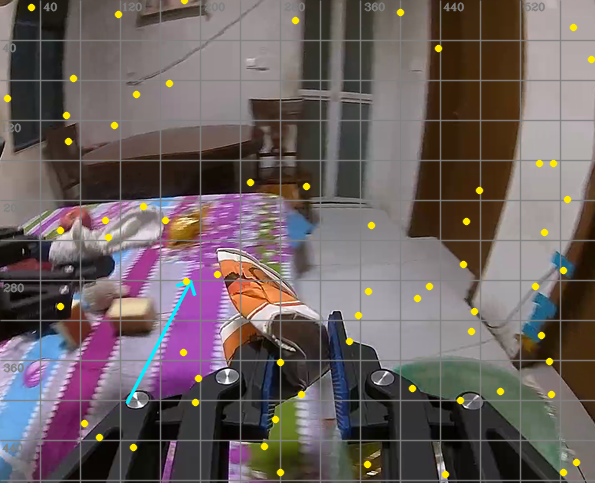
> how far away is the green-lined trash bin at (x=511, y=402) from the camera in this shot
~0.24 metres
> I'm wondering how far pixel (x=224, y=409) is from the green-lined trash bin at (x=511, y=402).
~0.35 metres
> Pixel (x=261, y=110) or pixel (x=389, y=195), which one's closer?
pixel (x=261, y=110)
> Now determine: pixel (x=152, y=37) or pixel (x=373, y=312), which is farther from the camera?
pixel (x=152, y=37)
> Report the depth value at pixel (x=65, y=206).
~1.75 metres
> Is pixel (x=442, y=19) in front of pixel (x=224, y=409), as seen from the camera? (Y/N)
N
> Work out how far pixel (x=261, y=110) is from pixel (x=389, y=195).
~1.36 metres
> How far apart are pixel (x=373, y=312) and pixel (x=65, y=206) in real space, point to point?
~2.29 metres
